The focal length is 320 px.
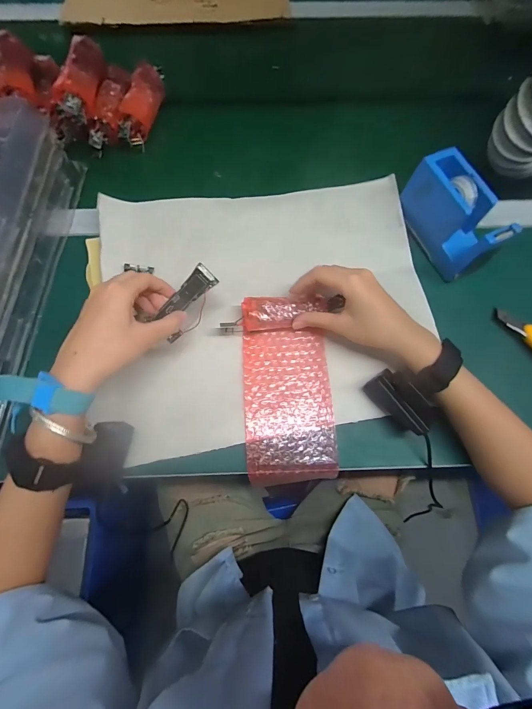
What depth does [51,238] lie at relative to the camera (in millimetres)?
400

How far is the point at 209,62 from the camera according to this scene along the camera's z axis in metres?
0.616

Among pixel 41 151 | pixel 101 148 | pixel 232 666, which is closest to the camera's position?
pixel 232 666

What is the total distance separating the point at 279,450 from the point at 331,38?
750 millimetres

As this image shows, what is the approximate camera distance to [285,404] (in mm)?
345

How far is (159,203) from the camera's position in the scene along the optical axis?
417 millimetres

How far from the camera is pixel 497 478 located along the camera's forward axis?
31.1 centimetres

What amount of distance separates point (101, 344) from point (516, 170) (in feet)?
1.600

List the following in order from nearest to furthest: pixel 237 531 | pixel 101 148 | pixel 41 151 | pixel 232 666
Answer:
pixel 232 666
pixel 41 151
pixel 101 148
pixel 237 531

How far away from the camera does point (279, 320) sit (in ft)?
1.180

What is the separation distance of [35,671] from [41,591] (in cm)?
5.8

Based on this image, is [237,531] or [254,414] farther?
[237,531]

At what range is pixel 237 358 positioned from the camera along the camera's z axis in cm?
36.7

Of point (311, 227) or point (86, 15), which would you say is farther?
point (86, 15)

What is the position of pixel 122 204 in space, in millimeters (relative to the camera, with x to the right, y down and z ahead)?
(-180, -190, 403)

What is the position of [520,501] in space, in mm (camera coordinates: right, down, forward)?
(237, 137, 298)

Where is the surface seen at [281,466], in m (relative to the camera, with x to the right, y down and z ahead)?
(0.016, 0.117, 0.334)

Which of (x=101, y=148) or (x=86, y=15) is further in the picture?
(x=86, y=15)

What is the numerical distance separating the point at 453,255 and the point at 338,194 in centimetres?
16.6

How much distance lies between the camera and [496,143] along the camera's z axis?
36.9cm

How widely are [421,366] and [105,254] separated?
37.9 cm

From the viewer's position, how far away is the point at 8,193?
1.153ft

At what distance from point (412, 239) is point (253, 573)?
0.505 meters
